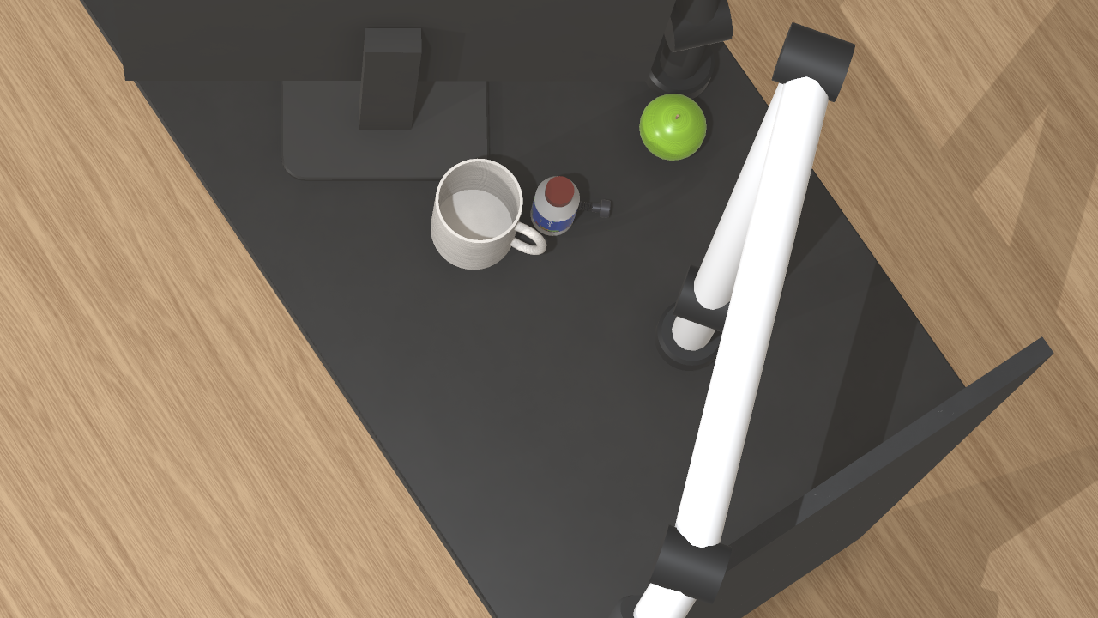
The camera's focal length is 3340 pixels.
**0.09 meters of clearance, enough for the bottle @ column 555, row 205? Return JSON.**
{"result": true}

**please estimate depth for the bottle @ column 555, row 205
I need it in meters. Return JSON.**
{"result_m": 3.45}

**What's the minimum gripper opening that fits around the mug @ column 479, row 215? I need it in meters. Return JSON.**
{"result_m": 0.10}

